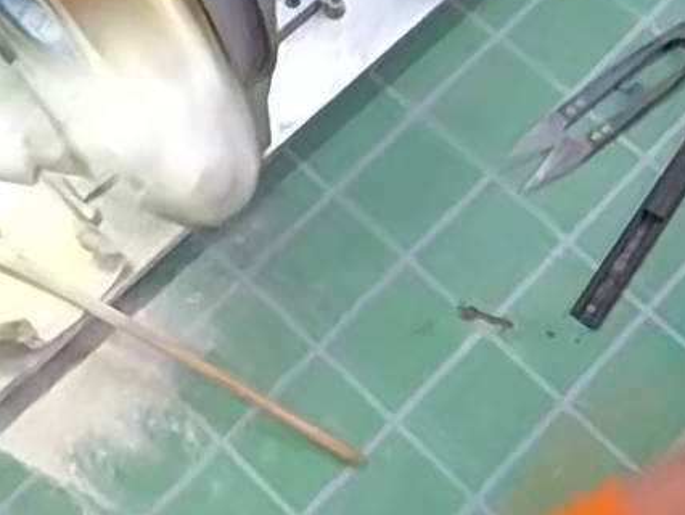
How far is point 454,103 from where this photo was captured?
427 millimetres

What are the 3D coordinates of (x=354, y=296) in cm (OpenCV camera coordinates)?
(0.4, 1.5, 40.1)

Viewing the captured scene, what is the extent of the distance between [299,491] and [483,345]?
0.278ft

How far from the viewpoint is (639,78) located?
1.412 feet

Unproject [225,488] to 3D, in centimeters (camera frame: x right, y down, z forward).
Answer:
(-4.0, 8.0, 37.6)

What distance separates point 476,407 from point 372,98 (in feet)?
0.423

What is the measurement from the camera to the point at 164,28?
0.247m

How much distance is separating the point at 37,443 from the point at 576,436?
0.191m

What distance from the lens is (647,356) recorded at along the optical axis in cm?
39.7

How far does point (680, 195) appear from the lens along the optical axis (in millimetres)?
414

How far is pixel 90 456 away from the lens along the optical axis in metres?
0.379

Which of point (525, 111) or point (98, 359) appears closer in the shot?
point (98, 359)

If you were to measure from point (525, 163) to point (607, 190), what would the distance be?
0.108 ft

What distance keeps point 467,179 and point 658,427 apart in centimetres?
11.5

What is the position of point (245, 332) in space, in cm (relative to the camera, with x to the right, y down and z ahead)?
(-3.6, 2.7, 39.6)

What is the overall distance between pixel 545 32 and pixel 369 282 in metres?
0.130

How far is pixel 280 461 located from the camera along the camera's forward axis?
1.246ft

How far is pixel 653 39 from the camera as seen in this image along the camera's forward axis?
43.7 cm

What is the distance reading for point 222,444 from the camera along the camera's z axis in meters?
0.380
